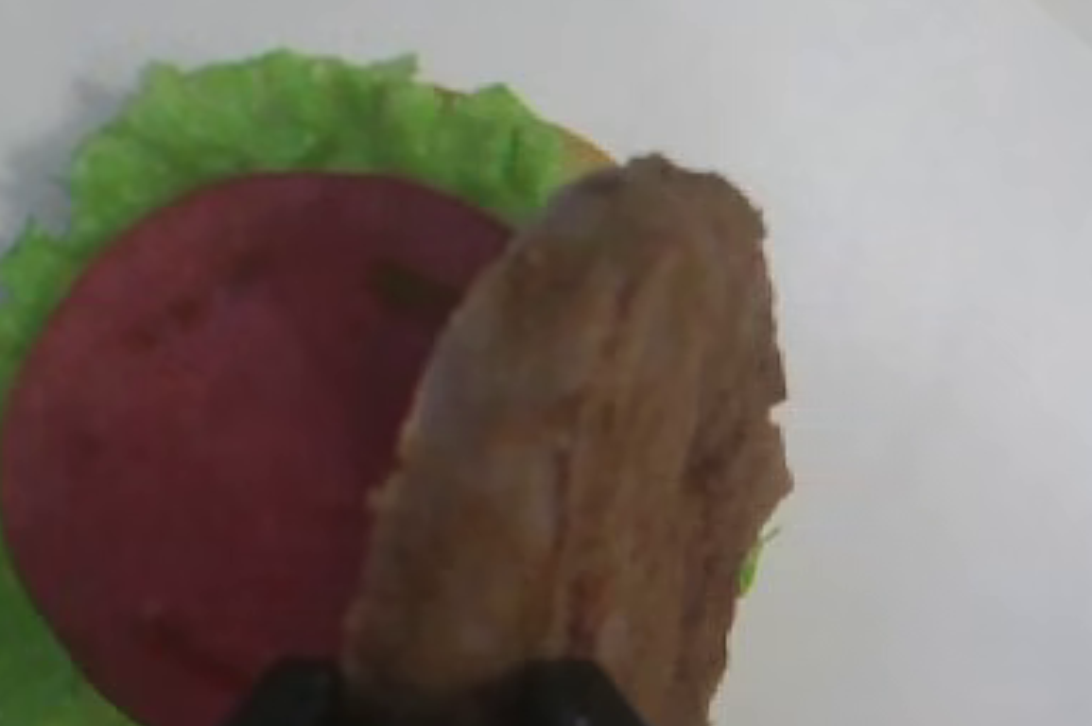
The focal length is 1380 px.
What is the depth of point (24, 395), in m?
0.186
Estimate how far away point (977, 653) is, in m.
0.227
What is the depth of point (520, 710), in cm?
11.7
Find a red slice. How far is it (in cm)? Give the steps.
Pixel: (216, 384)
Endpoints: (102, 693), (318, 175)
Apparent size = sqrt((318 - 102)^2 + (693 - 175)^2) = 561 px
True size ≈ 7.8 cm
Distance from the camera = focal length * true size / apparent size = 1380 * 7.8 / 561 = 19.2 cm
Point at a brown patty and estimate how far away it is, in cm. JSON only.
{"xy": [582, 494], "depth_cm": 12.2}
